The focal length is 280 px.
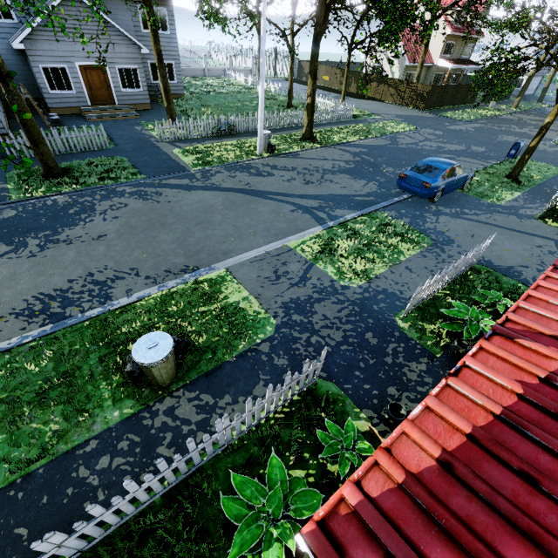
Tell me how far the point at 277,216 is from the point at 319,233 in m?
1.77

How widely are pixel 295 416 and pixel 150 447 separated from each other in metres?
2.41

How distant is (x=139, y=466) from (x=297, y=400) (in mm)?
2730

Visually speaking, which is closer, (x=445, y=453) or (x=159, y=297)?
(x=445, y=453)

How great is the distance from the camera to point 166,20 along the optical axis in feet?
66.3

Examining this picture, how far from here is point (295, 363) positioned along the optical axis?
5801 mm

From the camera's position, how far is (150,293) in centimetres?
709

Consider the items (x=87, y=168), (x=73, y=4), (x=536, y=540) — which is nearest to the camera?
(x=536, y=540)

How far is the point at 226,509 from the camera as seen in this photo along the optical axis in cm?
367

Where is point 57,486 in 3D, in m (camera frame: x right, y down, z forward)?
(-3.19, 2.99, 4.02)

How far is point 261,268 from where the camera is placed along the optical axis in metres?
8.16

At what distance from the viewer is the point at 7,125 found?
1464 centimetres

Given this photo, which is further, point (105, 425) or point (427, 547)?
point (105, 425)

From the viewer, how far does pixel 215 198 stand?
36.9 feet

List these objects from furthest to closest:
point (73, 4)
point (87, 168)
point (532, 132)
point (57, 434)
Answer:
point (532, 132)
point (87, 168)
point (73, 4)
point (57, 434)

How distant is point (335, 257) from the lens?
8.59 metres

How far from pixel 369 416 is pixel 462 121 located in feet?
105

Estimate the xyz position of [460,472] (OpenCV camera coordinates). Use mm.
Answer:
(848, 904, 1301)

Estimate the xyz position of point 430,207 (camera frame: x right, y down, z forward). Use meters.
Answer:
(6.49, -3.09, 11.98)

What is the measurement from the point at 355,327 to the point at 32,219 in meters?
10.7

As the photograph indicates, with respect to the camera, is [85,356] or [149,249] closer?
[85,356]

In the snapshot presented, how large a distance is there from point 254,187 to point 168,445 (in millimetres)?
10334

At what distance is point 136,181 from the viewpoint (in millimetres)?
11914
